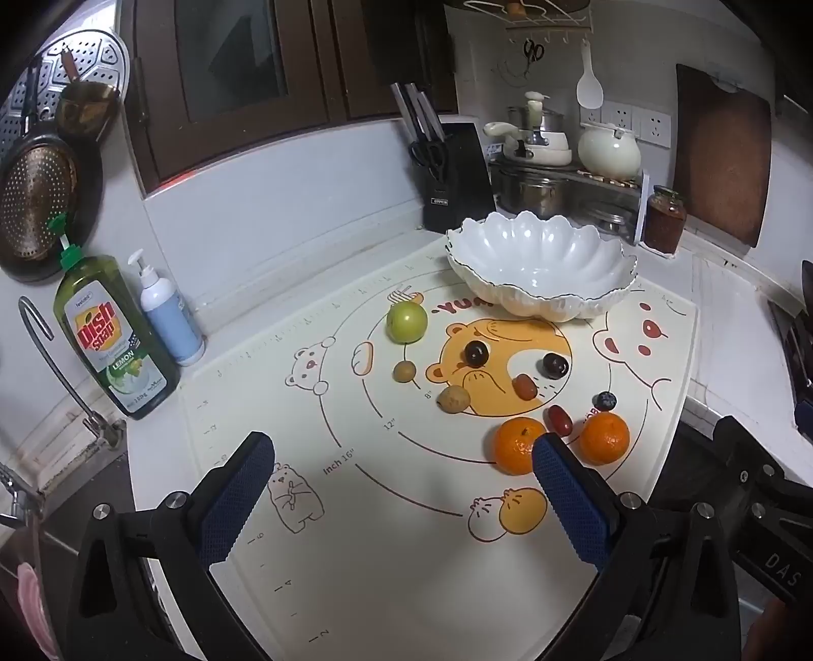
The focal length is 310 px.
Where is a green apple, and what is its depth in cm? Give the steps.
Position in the image: (407, 320)
Edge pixels: (407, 301), (407, 343)
Size in pixels = 343 - 301 = 42 px
True size ≈ 4.8 cm
Distance = focal length × true size / size in pixels = 310 × 4.8 / 42 = 35.4 cm
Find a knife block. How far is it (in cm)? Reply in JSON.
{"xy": [464, 196], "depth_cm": 57.1}
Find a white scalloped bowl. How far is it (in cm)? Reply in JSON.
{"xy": [552, 269], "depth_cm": 46.3}
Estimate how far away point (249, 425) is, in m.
0.304
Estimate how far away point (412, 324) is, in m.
0.351
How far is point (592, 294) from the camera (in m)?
0.399
